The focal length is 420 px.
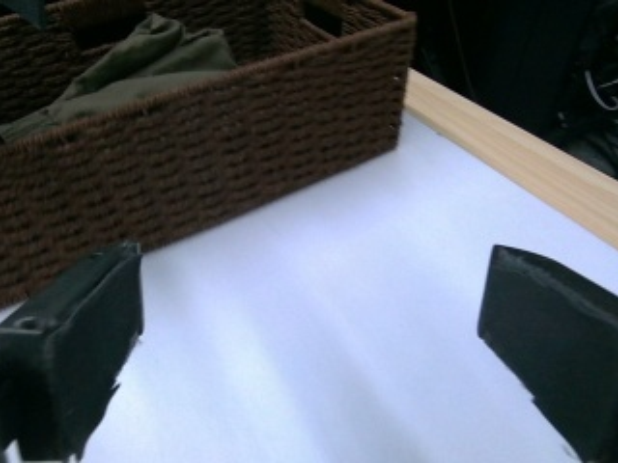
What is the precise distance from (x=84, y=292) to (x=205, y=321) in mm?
226

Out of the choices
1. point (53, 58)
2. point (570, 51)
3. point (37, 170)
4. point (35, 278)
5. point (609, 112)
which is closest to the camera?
point (37, 170)

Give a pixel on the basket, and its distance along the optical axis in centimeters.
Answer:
[178,164], 29.2 centimeters

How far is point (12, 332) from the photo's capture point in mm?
56

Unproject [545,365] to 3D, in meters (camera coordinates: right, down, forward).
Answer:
(0.043, 0.025, 0.080)

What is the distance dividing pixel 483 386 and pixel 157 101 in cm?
26.0

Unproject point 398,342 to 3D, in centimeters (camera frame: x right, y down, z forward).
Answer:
(5.6, 7.0, 27.0)

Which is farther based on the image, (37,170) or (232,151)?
(232,151)

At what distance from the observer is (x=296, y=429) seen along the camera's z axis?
23.5cm

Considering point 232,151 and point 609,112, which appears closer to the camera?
point 232,151

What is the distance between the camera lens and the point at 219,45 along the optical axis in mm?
474

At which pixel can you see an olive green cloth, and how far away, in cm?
(141, 58), 44.6 cm

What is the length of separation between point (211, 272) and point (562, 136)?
4.753ft

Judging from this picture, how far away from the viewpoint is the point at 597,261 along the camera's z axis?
31.0 centimetres

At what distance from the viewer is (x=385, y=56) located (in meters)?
0.329

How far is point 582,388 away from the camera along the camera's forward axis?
0.239 ft

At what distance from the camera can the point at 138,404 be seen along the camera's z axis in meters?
0.246

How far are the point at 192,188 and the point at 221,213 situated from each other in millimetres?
37

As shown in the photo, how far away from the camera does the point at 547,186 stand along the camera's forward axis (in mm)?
395
